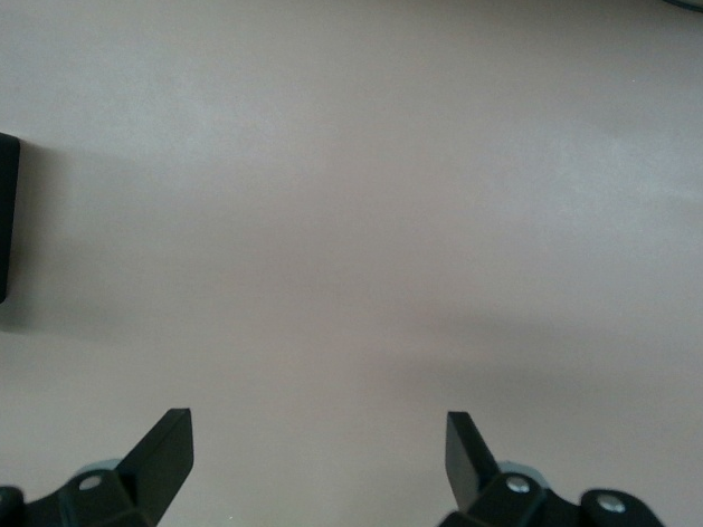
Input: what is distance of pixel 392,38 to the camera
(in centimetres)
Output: roughly 53.3 centimetres
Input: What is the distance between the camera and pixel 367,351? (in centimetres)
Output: roughly 58.8 centimetres
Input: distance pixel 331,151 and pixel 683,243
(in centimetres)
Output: roughly 48.3 centimetres
